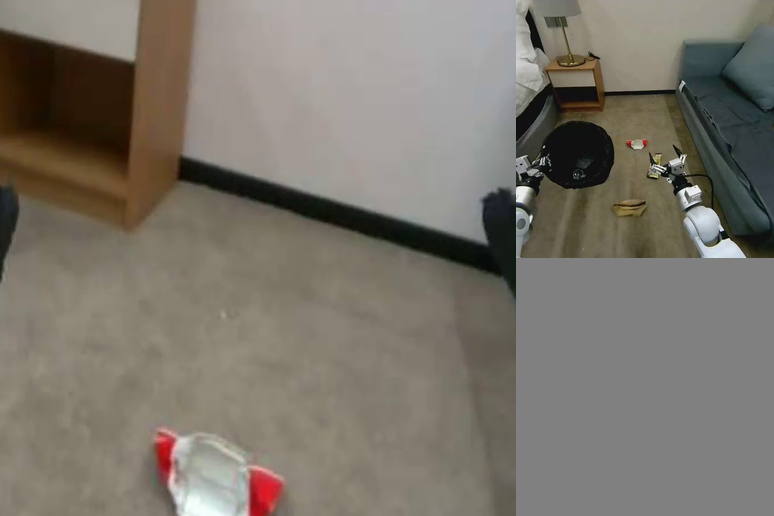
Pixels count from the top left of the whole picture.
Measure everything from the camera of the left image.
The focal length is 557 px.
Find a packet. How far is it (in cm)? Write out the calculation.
Position in the image: (215, 483)
Edges: (155, 456), (271, 514)
Span in pixels = √((271 - 155)² + (514 - 456)²) = 130 px
True span ≈ 14.2 cm
Depth = focal length × true span / span in pixels = 557 × 14.2 / 130 = 60.8 cm
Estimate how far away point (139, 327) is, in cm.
92.0
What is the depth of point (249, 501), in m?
0.636
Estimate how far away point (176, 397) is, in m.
0.798
